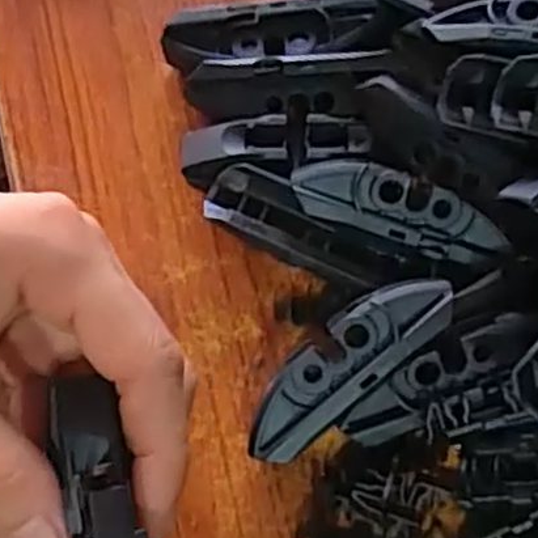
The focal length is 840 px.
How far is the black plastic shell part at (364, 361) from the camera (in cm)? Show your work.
Edges: (249, 454), (445, 280)
True size ≈ 7.3 cm
Size in pixels = √((445 - 249)² + (454 - 280)²) = 262 px
Depth = focal length · true size / size in pixels = 840 · 7.3 / 262 = 23.4 cm
